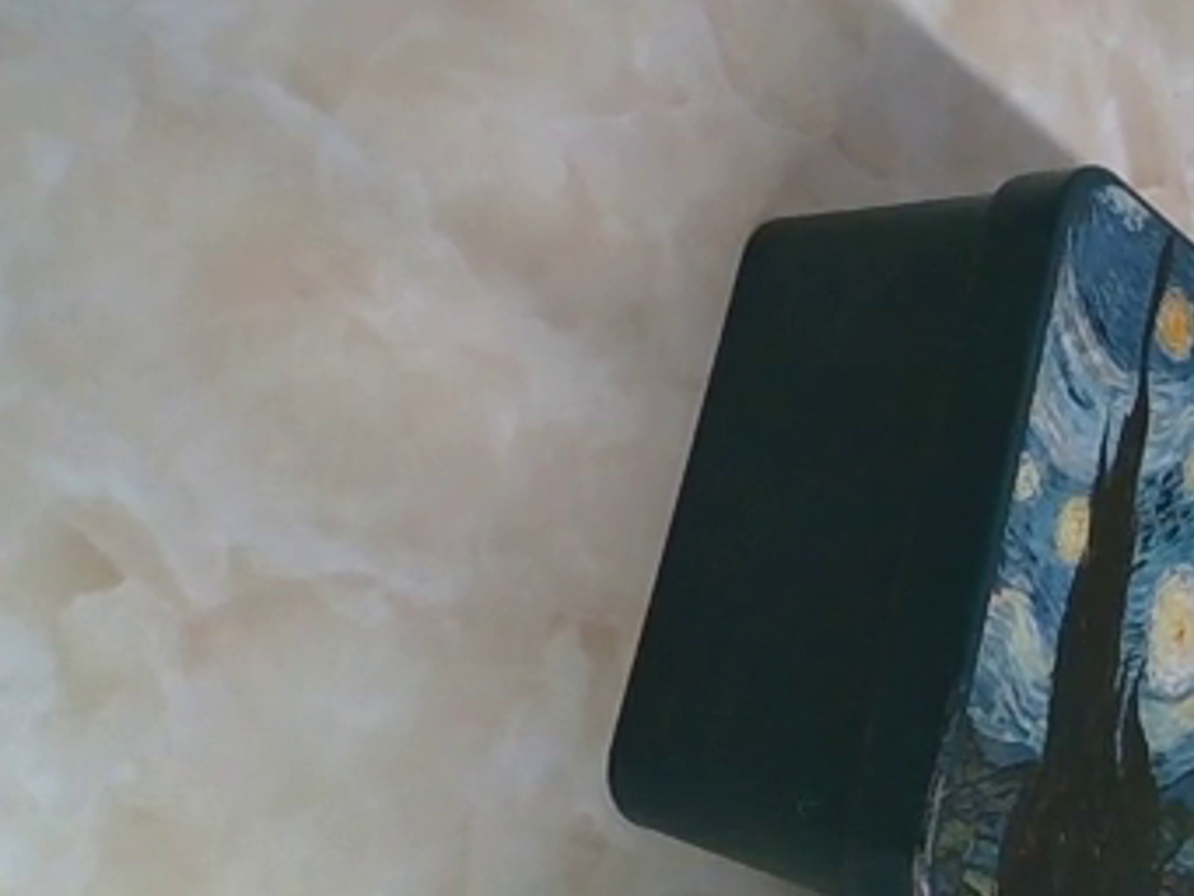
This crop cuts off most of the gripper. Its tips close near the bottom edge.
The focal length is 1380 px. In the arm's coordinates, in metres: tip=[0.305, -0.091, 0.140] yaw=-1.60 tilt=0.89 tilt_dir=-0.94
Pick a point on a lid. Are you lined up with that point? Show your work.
Lid: pixel (1174, 740)
Going straight down, the gripper lands at: (15, 655)
Gap right in the image ≈ 0.172 m
Gap up in the image ≈ -0.024 m
Image right, in the arm's axes = (cos(yaw), sin(yaw)) = (cos(-1.60), sin(-1.60)) = (-0.029, -1.000)
Image up, in the arm's axes = (-sin(yaw), cos(yaw)) = (1.000, -0.029)
Move = gap right · image right + gap up · image up = 0.172 · (-0.029, -1.000) + (-0.024) · (1.000, -0.029) = (-0.029, -0.171) m
Goal = tip + move = (0.305, -0.091) + (-0.029, -0.171) = (0.276, -0.262) m
Length of the move = √((-0.029)² + (-0.171)²) = 0.173 m
Lined up (within 0.02 m)? 0.173 ≥ 0.02, so no
